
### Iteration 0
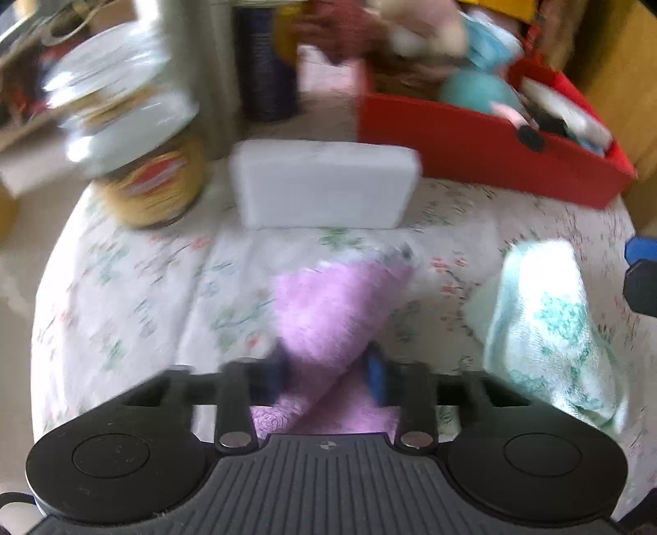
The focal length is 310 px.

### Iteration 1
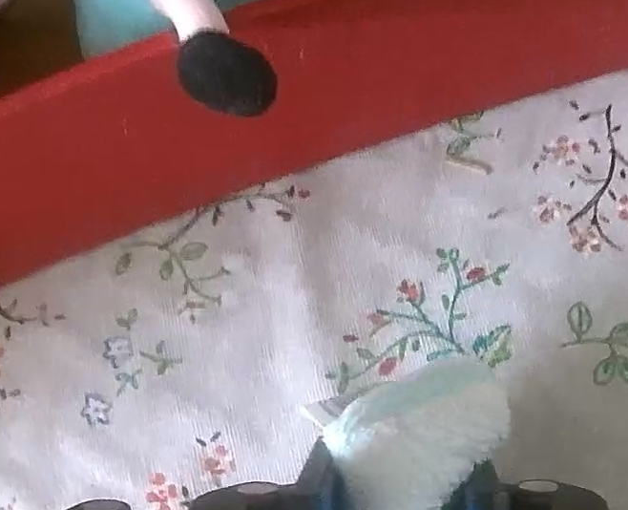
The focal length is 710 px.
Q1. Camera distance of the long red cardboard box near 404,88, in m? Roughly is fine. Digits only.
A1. 0.19

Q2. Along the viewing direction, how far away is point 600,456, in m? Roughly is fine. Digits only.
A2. 0.17

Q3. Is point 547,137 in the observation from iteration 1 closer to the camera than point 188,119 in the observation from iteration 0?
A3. Nope

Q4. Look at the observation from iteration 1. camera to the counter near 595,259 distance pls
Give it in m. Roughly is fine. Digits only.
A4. 0.19

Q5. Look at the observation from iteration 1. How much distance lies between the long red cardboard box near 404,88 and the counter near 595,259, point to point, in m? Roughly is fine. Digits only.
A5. 0.07

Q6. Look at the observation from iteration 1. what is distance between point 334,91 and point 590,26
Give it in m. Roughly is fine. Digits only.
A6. 0.08

